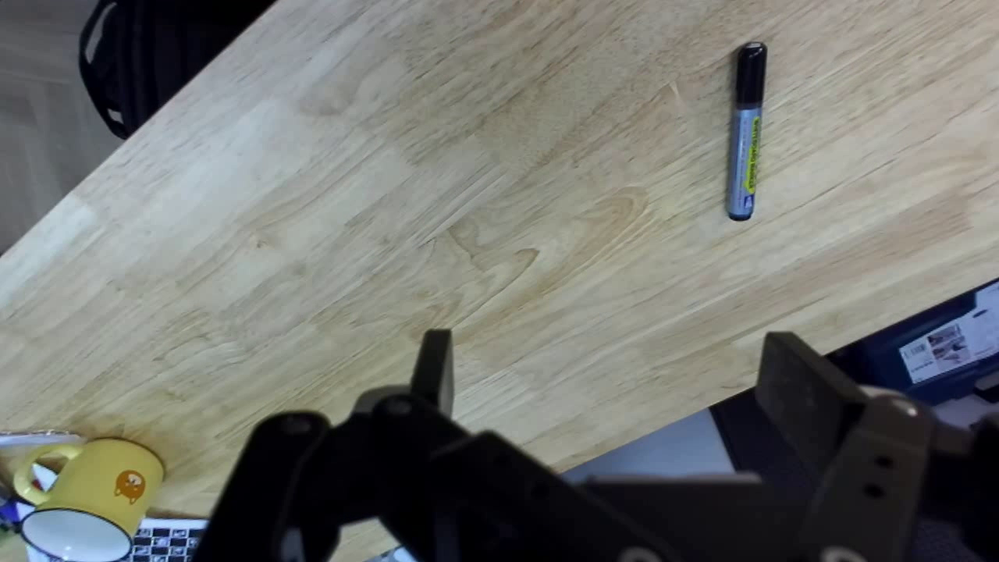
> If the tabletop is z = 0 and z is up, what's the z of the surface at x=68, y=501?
0.076 m
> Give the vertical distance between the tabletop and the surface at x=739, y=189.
0.017 m
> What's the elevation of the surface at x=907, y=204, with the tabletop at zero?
0.000 m
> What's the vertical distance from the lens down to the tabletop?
0.392 m
